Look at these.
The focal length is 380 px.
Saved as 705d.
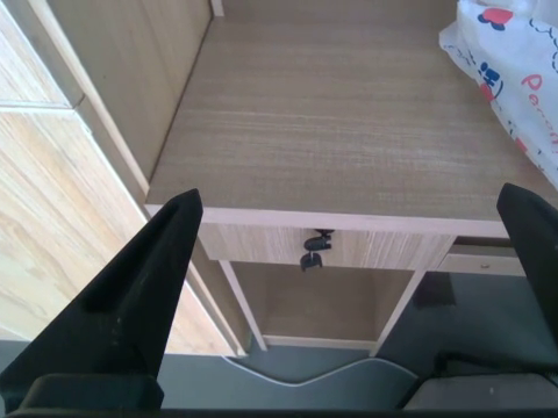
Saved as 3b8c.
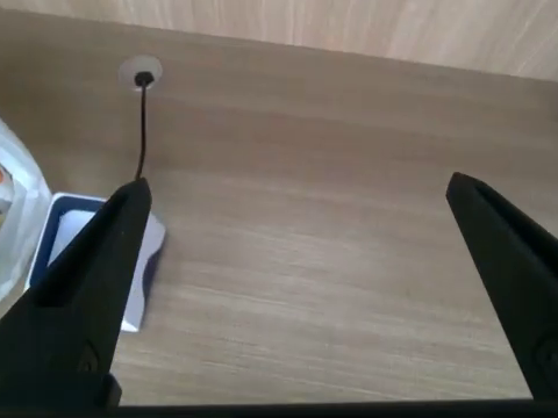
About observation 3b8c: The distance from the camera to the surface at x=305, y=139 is 0.472 metres.
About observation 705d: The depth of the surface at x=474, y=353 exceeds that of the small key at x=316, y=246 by 0.514 metres.
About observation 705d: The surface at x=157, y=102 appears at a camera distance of 0.391 metres.
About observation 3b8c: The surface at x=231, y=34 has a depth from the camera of 0.502 metres.
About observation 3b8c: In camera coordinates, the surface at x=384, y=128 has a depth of 0.489 metres.
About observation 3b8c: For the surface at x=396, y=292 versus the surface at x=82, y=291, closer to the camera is the surface at x=82, y=291.
